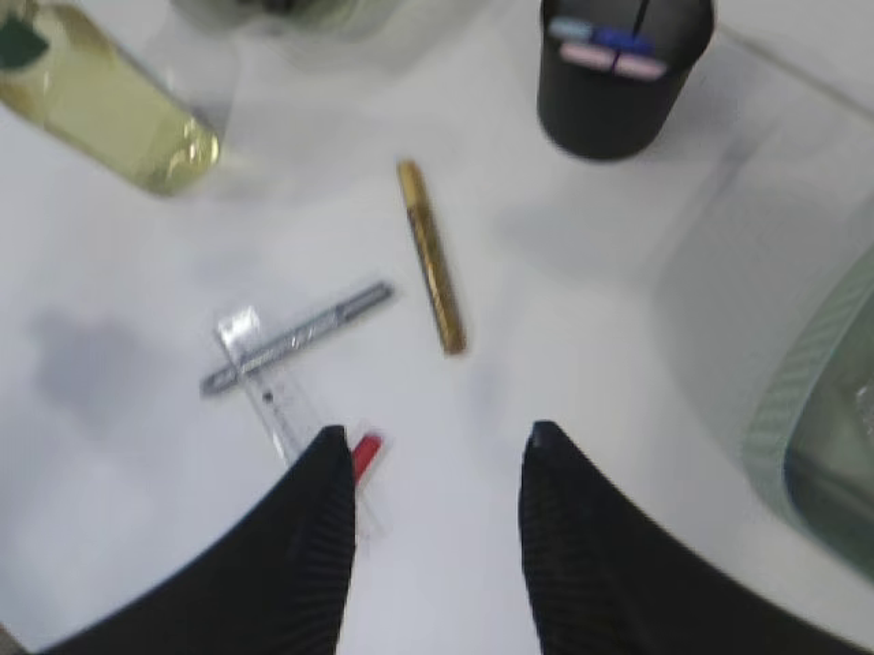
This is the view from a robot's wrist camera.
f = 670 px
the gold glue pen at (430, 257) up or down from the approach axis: Down
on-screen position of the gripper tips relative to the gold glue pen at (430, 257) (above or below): Below
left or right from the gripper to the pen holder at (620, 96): Right
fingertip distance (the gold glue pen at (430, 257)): 11.3 inches
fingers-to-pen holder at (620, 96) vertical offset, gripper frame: Up by 1.1 inches
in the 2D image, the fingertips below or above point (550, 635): Above
